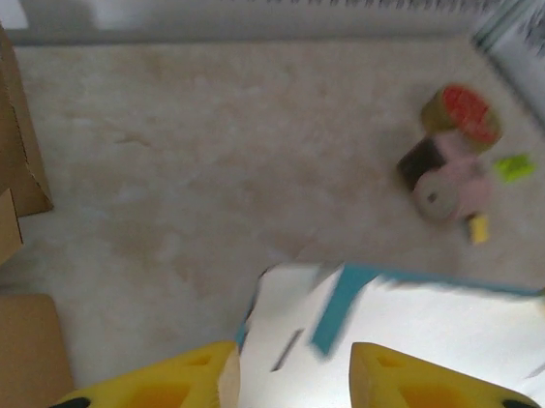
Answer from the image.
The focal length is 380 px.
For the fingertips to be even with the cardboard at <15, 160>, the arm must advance 20.4cm.
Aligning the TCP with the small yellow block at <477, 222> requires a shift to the right.
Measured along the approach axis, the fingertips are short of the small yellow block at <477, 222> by 31.8cm.
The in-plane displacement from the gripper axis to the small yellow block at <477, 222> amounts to 20.8cm right and 11.8cm down.
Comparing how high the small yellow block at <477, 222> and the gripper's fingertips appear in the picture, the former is higher.
